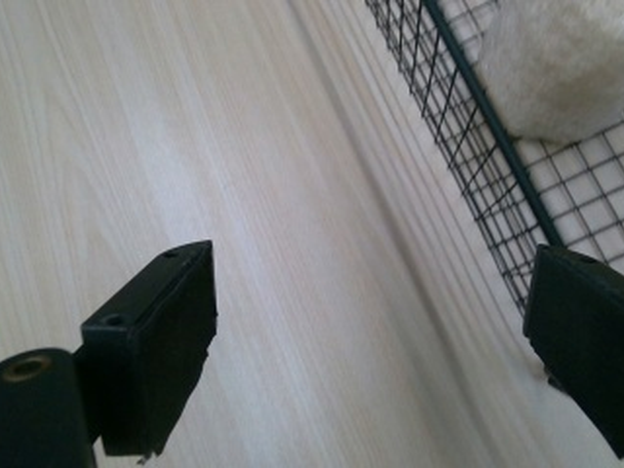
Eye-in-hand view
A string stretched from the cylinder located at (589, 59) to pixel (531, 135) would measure 5.6 cm.
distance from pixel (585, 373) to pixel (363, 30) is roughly 18.6 cm
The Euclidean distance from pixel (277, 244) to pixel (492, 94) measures 11.6 cm.
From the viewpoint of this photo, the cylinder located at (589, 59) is 12.5 cm away.
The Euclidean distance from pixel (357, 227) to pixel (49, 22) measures 21.0 cm.
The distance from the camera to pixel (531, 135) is 17.9 cm.
